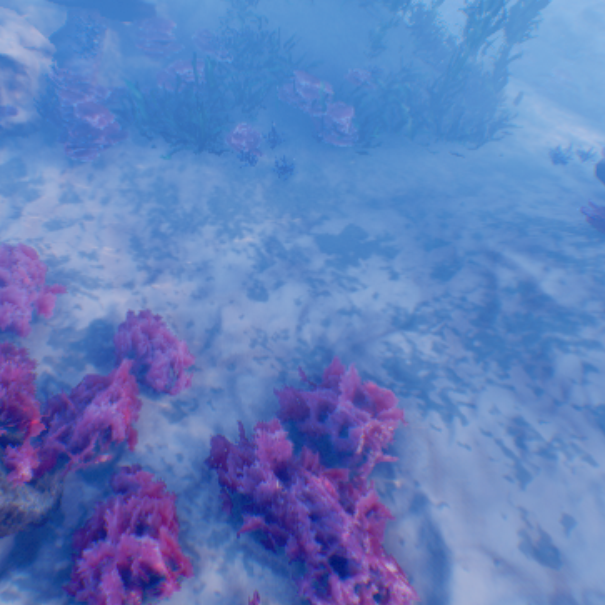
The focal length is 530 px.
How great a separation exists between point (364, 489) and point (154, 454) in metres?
2.56

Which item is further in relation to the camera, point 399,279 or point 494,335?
point 399,279

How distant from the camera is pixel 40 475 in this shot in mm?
5882

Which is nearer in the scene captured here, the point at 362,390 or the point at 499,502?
the point at 499,502

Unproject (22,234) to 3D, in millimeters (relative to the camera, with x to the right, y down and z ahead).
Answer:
(-5539, -1372, 9963)

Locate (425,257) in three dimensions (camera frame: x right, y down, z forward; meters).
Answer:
(2.30, -0.94, 10.39)

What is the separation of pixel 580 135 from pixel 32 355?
16.3 metres

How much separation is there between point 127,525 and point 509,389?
532cm

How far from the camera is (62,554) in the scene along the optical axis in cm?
541

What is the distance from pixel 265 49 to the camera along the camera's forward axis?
13782 millimetres

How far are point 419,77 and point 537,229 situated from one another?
5.92m

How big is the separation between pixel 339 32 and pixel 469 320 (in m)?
8.98

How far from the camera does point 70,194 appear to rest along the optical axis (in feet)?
36.4

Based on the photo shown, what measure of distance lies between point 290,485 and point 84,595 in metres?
2.29

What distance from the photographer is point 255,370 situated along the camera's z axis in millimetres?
8445

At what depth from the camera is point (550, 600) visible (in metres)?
6.40

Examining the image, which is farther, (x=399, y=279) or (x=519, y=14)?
(x=519, y=14)

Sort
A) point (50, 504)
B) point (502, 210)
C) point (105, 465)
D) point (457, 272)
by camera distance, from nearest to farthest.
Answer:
point (50, 504)
point (105, 465)
point (457, 272)
point (502, 210)

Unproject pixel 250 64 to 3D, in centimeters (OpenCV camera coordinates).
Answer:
(-139, -644, 1346)

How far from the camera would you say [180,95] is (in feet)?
42.4

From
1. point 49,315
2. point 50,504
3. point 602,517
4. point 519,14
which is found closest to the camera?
point 50,504

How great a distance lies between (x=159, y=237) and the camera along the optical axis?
1089cm

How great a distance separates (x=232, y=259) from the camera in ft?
34.6
